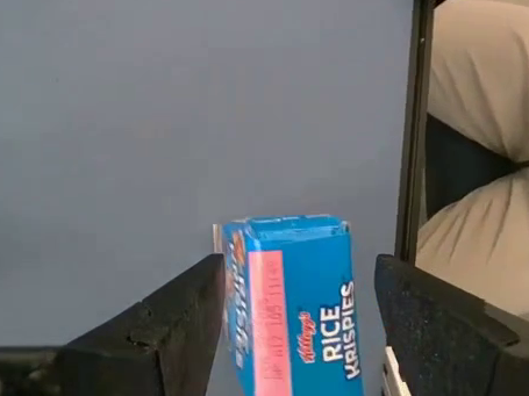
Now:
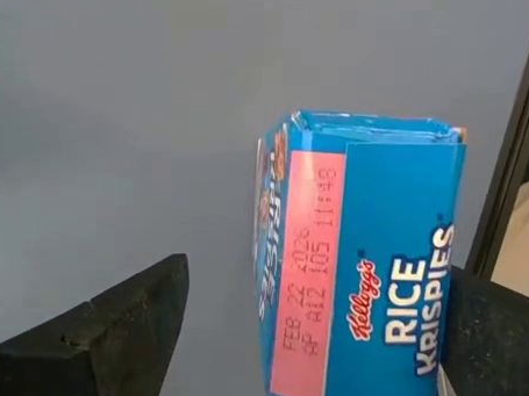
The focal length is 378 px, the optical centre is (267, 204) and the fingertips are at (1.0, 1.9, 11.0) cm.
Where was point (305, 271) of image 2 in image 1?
[267, 325]
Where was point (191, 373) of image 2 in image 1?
out of view
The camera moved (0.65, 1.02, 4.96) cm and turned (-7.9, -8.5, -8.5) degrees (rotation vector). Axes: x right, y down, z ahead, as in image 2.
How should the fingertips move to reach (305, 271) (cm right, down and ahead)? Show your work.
Same point in image 1: (267, 325)
Lens distortion: small
With the camera's turn undone = (267, 325) rotated by (7.9, 8.5, 8.5) degrees = (309, 273)
Shift in x = 309 - 305 = 4 px, too small to triangulate
Depth by eye ≈ 8.0 cm
Right of the camera = (x - centre x) · depth / focal length = (305 - 267) · 8.0 / 378 = 0.8 cm
Down from the camera = (y - centre y) · depth / focal length = (271 - 204) · 8.0 / 378 = 1.4 cm
From the fingertips = (right, down, depth) - fingertips = (0.8, 1.4, 8.0) - (1.0, 1.9, 11.0) = (-0.2, -0.5, -3.0) cm
Is that point where the fingertips would close? maybe
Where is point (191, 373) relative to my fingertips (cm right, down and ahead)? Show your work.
Same point in image 1: out of view, so can't triangulate
Depth by eye ≈ 22.6 cm
Right of the camera = (x - centre x) · depth / focal length = (191 - 267) · 22.6 / 378 = -4.5 cm
Down from the camera = (y - centre y) · depth / focal length = (373 - 204) · 22.6 / 378 = 10.1 cm
From the fingertips = (right, down, depth) - fingertips = (-4.5, 10.1, 22.6) - (1.0, 1.9, 11.0) = (-5.5, 8.2, 11.6) cm
Is that point where the fingertips would close? no
